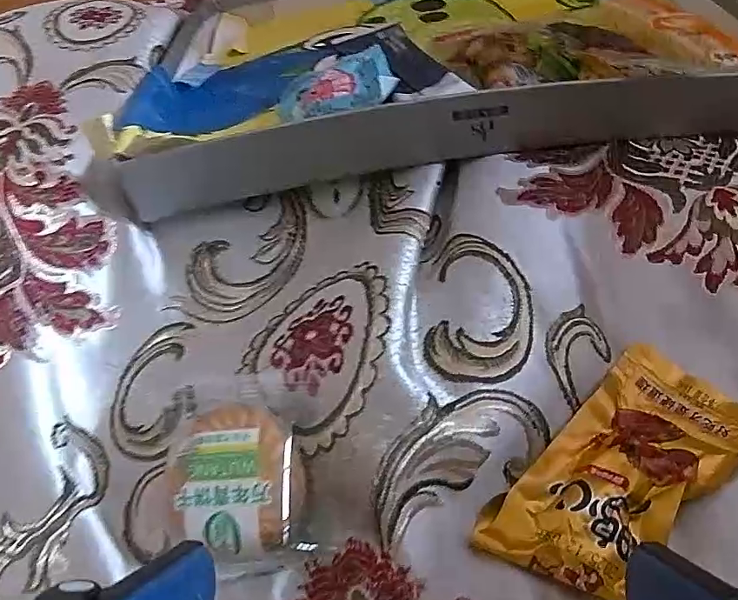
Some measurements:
How far from the camera would you say pixel column 65, row 355 is?

about 25.7 cm

What's the straight distance from pixel column 496, row 220 over to pixel column 584, row 464?

about 10.6 cm

What's the 3D distance pixel column 472, row 572 to pixel column 160, row 141?

about 22.0 cm

Which is farther out, pixel column 472, row 572 or pixel column 160, row 141?

pixel column 160, row 141

Is the camera more than 40 cm away from pixel column 496, row 220? (Y/N)

N

Need depth of pixel column 584, row 464 from the camera.

about 20.0 cm

What's the straight distance from pixel column 0, row 143 over to pixel column 65, row 355?

about 13.6 cm

Estimate depth: pixel column 0, row 143.

about 30.1 cm

